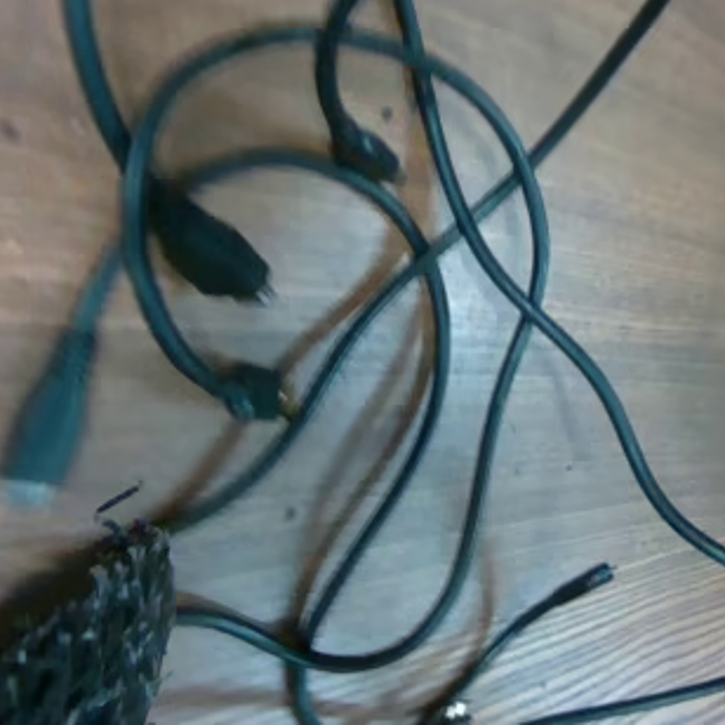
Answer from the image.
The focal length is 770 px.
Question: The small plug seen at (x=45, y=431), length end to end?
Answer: approximately 4.7 centimeters

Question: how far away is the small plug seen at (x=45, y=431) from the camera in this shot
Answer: approximately 18.9 centimeters

